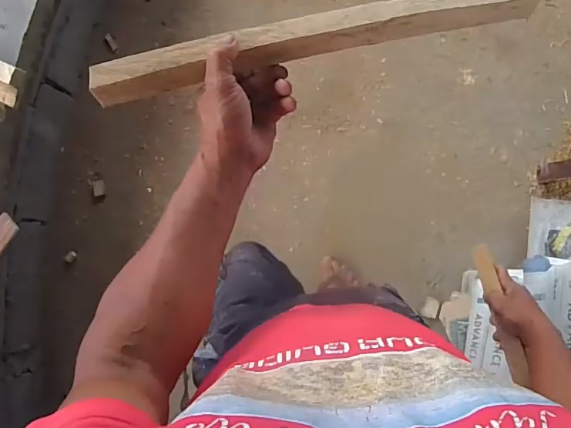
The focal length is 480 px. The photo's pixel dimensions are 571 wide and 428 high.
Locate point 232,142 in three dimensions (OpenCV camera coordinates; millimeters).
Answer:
(-46, -61, 410)

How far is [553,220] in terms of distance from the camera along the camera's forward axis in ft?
3.926

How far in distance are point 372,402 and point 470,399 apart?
6.4cm

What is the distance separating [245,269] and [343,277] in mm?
575

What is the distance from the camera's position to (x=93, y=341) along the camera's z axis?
0.354m

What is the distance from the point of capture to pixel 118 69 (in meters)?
0.412

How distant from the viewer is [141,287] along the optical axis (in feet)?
1.217

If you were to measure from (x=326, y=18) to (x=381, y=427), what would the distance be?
13.72 inches

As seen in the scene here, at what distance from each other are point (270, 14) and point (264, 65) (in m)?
1.099

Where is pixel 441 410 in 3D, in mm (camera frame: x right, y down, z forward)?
(92, 128, 271)

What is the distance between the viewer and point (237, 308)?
66.4 cm

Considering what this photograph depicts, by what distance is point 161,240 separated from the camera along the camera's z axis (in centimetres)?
39.2

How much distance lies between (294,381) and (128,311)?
0.138m

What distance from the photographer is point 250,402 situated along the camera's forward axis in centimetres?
28.2

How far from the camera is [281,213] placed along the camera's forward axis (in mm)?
1377

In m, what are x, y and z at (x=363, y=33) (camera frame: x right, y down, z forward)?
(0.072, -0.172, 0.427)

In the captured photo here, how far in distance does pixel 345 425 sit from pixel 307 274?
3.587 ft

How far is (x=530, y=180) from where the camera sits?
4.292ft
